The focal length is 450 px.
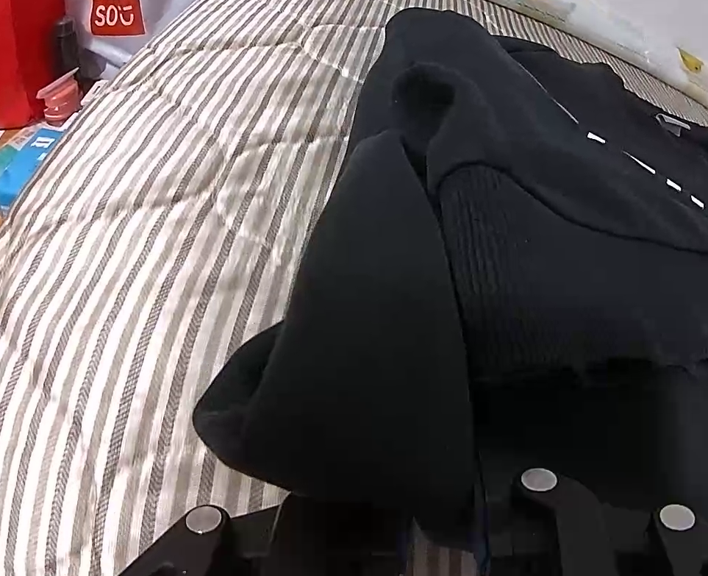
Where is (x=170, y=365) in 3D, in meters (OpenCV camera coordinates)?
(-0.062, 0.026, 0.142)

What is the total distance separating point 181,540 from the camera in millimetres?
69

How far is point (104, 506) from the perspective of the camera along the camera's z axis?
11.1 cm

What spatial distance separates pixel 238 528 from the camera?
7.8cm

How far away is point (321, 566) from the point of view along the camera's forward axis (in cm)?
6.3

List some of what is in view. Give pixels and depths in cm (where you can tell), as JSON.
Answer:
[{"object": "striped bed cover", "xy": [112, 246], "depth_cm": 16.3}, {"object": "black sweater", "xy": [590, 268]}]

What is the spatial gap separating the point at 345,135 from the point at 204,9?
0.18 m

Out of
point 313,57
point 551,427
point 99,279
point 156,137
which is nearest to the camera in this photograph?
point 551,427

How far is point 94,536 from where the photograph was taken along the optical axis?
0.10m

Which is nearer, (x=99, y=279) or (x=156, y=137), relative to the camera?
(x=99, y=279)

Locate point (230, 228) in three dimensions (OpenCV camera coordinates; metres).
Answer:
(-0.051, -0.024, 0.179)

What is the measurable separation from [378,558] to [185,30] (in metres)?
0.32

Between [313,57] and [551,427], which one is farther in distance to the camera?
[313,57]

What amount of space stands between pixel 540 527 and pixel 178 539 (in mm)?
65

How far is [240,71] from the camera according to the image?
0.798 feet

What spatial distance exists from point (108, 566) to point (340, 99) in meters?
0.24

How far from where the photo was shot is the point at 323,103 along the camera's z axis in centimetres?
23.9

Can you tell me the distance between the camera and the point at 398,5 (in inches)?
13.71
